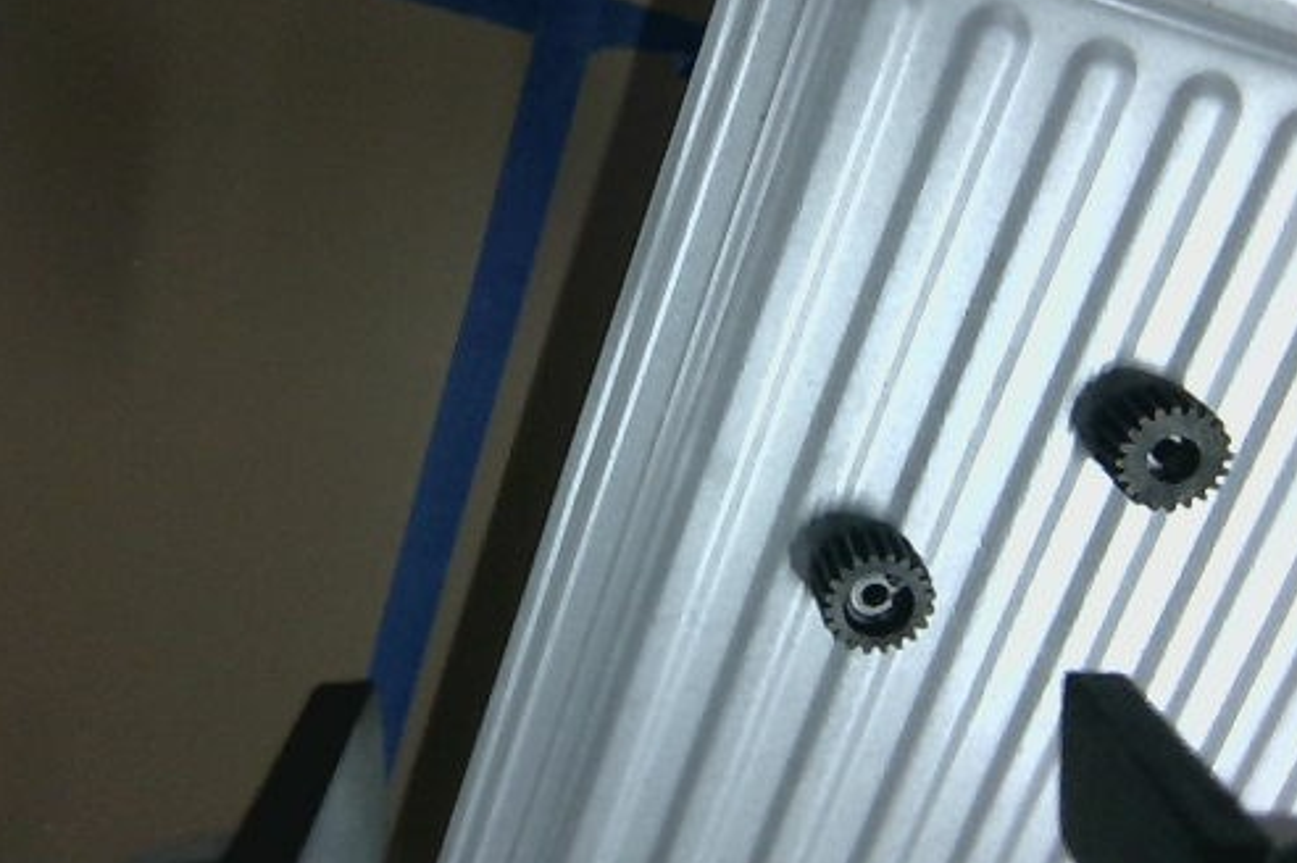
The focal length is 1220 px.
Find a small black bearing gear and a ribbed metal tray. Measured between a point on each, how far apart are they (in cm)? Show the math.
Small black bearing gear: pixel (1158, 443), depth ≈ 22.6 cm
Ribbed metal tray: pixel (1043, 114), depth ≈ 21.7 cm
Gap in the image plane ≈ 6.4 cm
Depth gap = 22.6 - 21.7 = 0.9 cm
Distance = sqrt(gap in the image plane^2 + depth gap^2) = sqrt(6.4^2 + 0.9^2) = 6.5 cm
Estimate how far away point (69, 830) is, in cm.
25.0
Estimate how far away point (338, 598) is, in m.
0.239
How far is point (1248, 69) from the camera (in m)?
0.216
